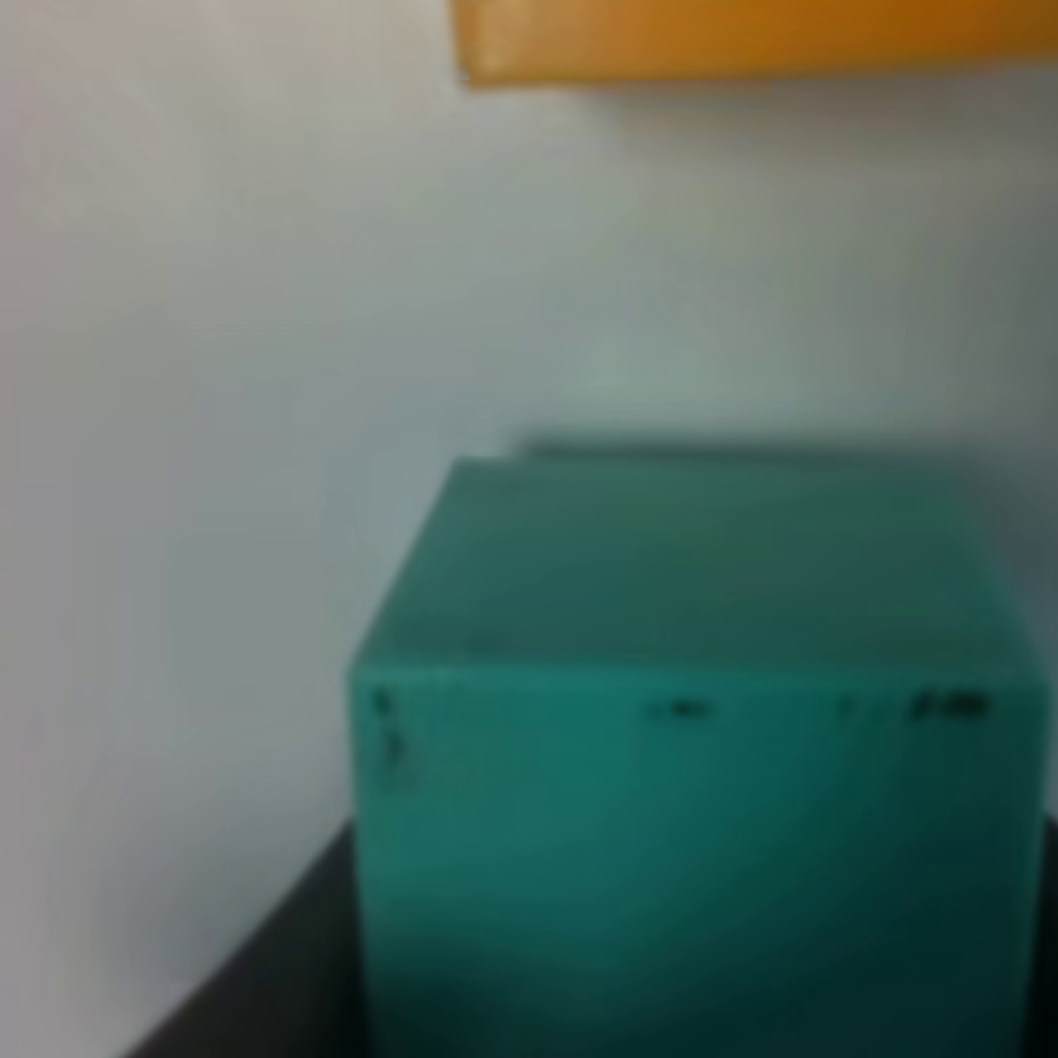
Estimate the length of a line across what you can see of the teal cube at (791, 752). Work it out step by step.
Real span: about 4.5 cm
Opposite edges: (353, 752), (1047, 752)
Apparent span = 1047 - 353 = 694 px
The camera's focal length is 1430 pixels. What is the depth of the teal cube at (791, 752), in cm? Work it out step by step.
Depth = focal length * real span / apparent span = 1430 * 4.5 / 694 = 9.3 cm
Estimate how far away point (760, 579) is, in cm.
10.3
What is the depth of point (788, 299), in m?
0.120
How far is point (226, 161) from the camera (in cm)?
11.8
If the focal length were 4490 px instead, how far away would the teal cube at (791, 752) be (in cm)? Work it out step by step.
Depth = focal length * real span / apparent span = 4490 * 4.5 / 694 = 29.1 cm
